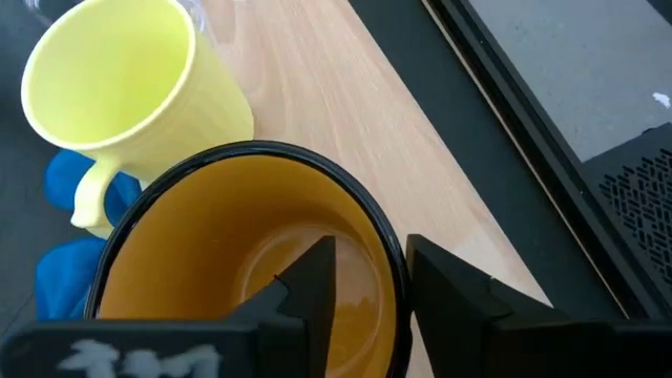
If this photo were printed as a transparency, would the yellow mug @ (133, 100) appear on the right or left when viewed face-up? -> Left
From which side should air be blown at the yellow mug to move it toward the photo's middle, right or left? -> Left
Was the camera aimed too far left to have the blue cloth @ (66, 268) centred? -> No
